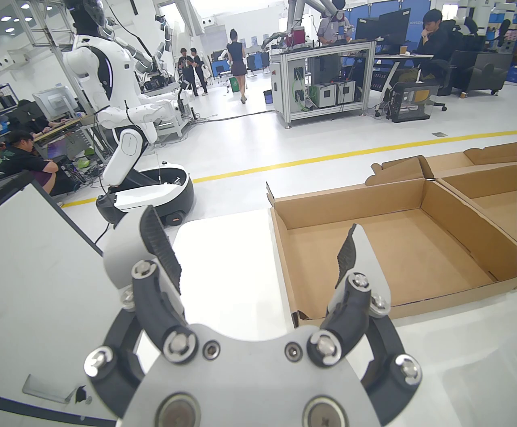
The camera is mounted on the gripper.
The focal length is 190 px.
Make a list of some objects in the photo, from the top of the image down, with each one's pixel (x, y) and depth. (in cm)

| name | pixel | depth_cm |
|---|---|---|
| black computer monitor | [394, 26] | 201.3 |
| black computer monitor | [368, 28] | 240.6 |
| white desk | [397, 59] | 221.5 |
| black office chair | [264, 60] | 531.4 |
| white humanoid robot | [104, 69] | 99.2 |
| black office chair | [442, 69] | 219.3 |
| black armchair | [441, 69] | 219.8 |
| white desk | [171, 87] | 333.8 |
| open cardboard box | [433, 251] | 31.2 |

